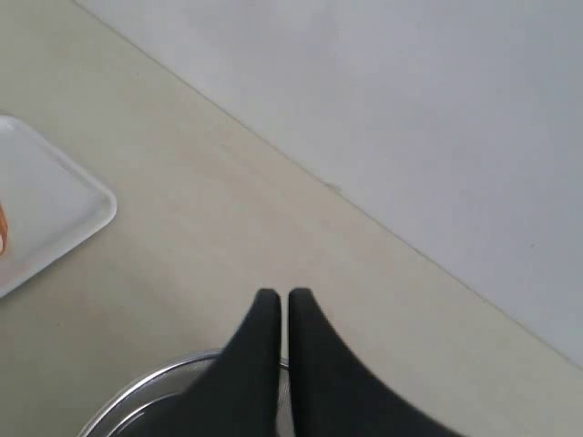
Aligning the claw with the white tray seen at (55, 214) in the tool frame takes 8.0 in to the left and 3.1 in down.
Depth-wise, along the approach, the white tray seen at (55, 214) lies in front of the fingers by 10.6 in.
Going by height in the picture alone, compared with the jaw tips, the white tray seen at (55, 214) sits higher.
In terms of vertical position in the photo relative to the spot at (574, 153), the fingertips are further down.
